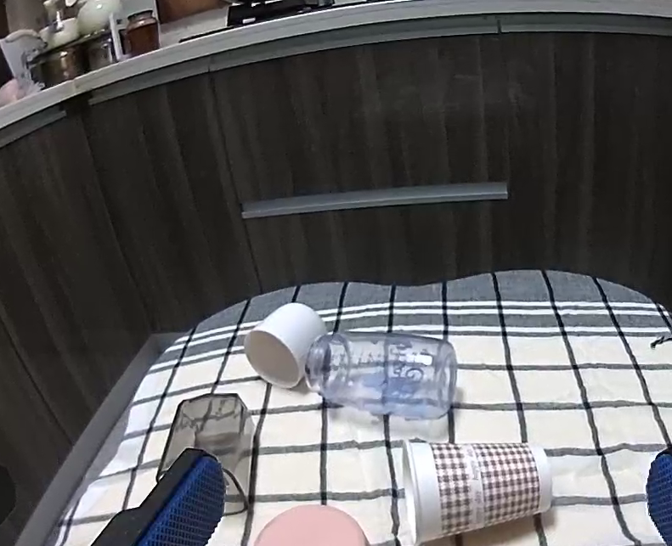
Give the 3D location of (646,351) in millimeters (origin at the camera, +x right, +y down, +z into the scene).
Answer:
(295, 75, 434)

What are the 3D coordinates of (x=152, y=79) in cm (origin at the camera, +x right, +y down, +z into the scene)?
(-42.1, -42.6, 106.0)

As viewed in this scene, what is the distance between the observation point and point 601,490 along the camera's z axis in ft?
1.046

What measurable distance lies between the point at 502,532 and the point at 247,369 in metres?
0.319

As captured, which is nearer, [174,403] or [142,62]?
[174,403]

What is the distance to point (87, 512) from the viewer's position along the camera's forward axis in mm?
397

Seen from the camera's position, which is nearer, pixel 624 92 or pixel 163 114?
pixel 624 92

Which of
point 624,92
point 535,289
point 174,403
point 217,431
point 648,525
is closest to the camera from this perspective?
point 648,525

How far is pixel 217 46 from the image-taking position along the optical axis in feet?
3.201

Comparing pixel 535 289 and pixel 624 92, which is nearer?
pixel 535 289

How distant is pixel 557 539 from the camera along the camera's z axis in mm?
296

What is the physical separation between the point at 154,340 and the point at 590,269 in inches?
45.94

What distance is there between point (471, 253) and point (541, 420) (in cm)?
73.5

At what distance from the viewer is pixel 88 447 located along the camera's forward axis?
112.7cm

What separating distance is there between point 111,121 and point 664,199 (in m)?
1.252

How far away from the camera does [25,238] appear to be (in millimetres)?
979

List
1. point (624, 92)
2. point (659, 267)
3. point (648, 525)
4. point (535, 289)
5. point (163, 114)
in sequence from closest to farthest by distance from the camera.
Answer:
point (648, 525) → point (535, 289) → point (624, 92) → point (659, 267) → point (163, 114)

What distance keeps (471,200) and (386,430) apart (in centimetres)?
71.8

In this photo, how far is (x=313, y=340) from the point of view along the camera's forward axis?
19.48 inches

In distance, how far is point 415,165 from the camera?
3.399 ft

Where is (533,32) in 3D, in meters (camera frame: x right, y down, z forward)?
(0.345, -0.455, 0.849)

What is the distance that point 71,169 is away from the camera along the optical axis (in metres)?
1.122

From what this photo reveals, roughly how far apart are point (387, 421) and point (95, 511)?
27.9 centimetres
